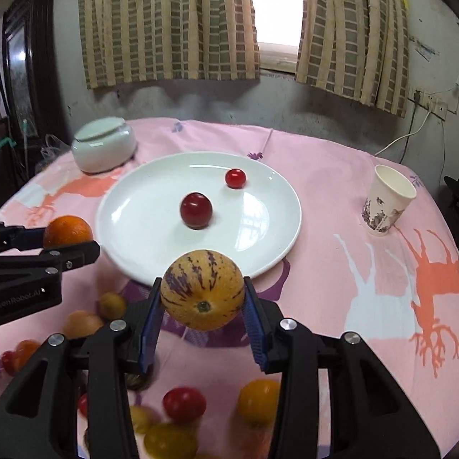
**Question:** What depth does the camera see the striped melon-like fruit at 202,290 at?
[1] 9.3cm
[2] 4.5cm
**Answer:** 1

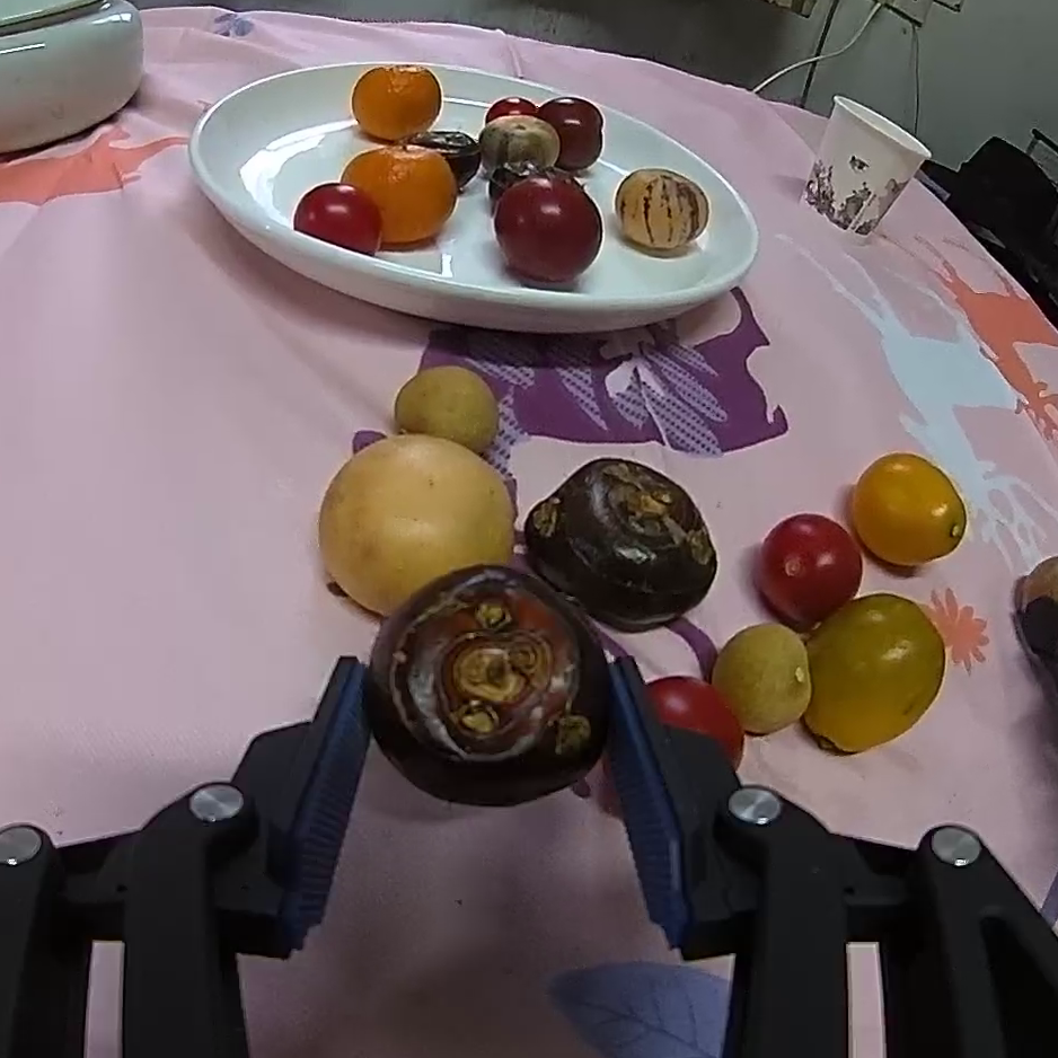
**Question:** What depth does the camera see the dark chestnut at 624,540 at?
[1] 81.3cm
[2] 47.5cm
[3] 27.7cm
[4] 16.2cm
**Answer:** 4

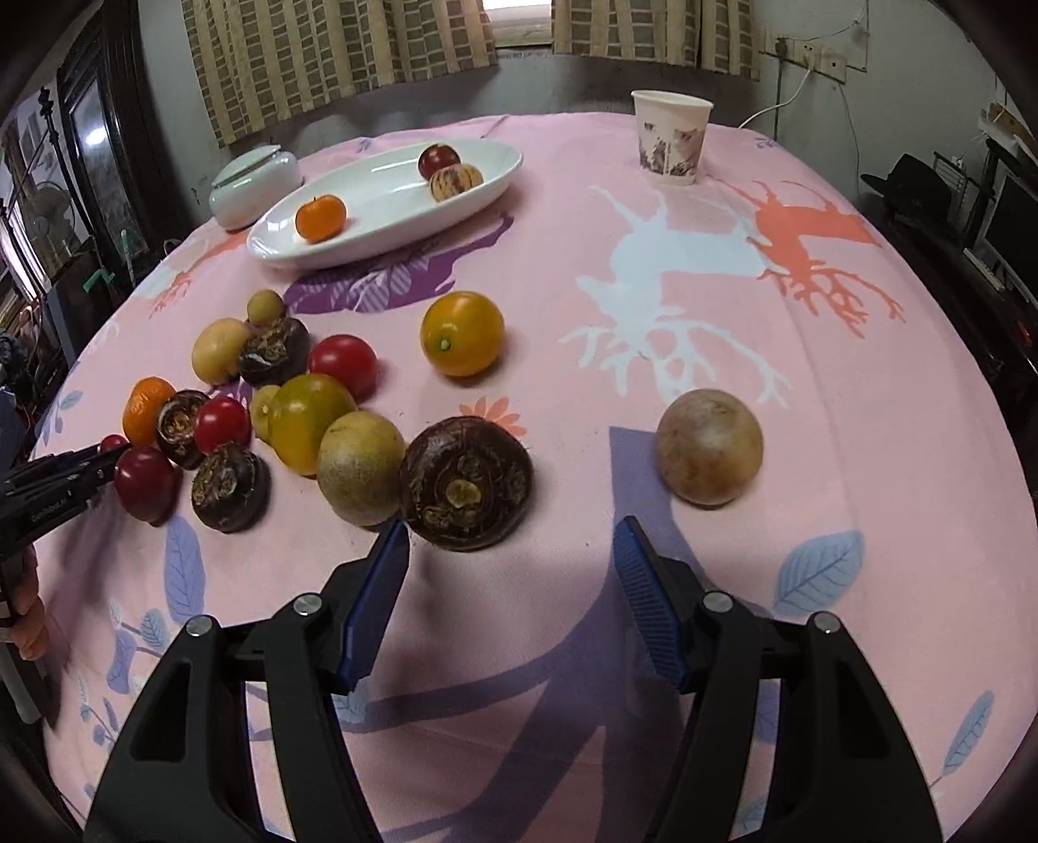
**Question:** What depth does the camera see the tan fruit at 362,446 at?
[1] 7.5cm
[2] 11.9cm
**Answer:** 2

